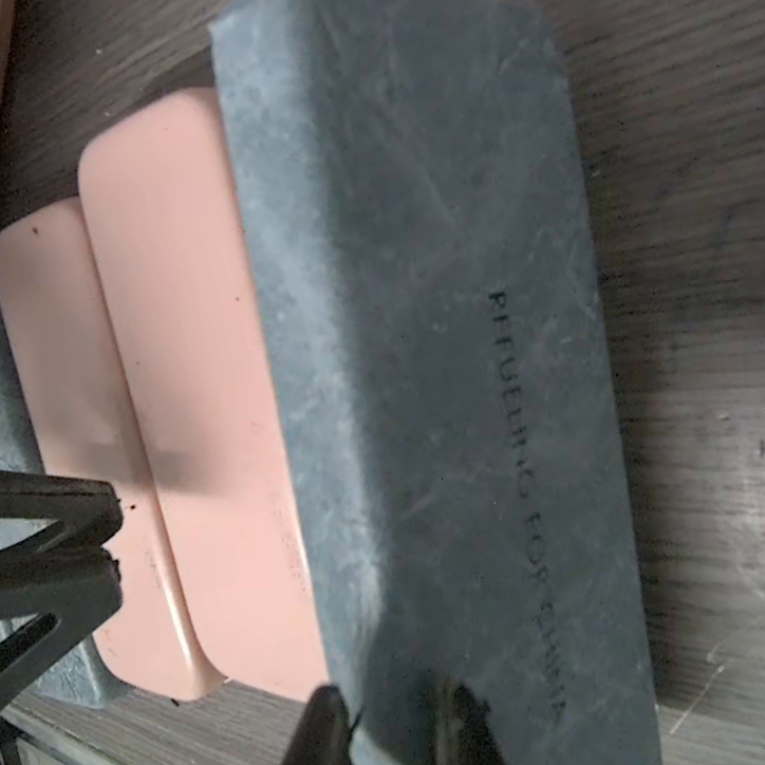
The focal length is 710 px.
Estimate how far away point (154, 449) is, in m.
0.23
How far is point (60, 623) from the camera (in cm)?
17.7
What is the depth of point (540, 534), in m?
0.11
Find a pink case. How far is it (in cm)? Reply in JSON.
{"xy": [157, 162], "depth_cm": 19.1}
